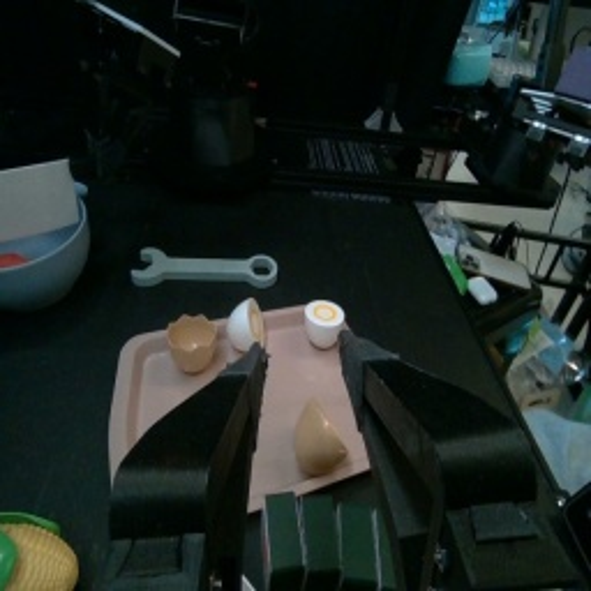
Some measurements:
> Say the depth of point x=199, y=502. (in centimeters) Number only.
6.9
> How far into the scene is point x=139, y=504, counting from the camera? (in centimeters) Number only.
6.9
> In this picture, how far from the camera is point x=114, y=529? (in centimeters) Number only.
6.8
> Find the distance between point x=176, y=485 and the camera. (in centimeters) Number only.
7.0
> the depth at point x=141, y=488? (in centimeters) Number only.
7.0
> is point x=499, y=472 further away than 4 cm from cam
Yes.
